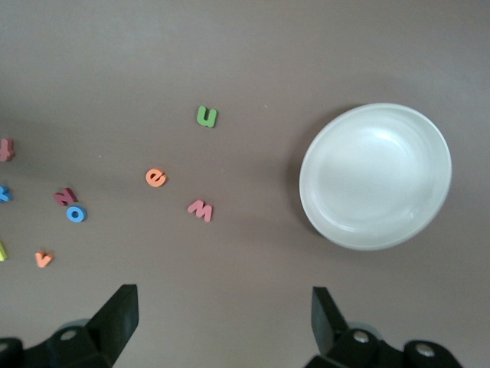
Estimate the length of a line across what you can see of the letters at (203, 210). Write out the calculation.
Actual size ≈ 3.3 cm
Edges: (191, 204), (211, 215)
Apparent size = √((211 - 191)² + (215 - 204)²) = 23 px
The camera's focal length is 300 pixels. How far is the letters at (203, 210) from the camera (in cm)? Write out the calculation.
Distance from the camera = focal length × actual size / apparent size = 300 × 3.3 / 23 = 43.0 cm
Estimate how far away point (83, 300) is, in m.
0.484
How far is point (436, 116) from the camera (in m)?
0.388
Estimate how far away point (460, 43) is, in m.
0.363
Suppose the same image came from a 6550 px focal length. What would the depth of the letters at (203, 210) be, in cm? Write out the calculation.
Distance from the camera = focal length × actual size / apparent size = 6550 × 3.3 / 23 = 939.8 cm
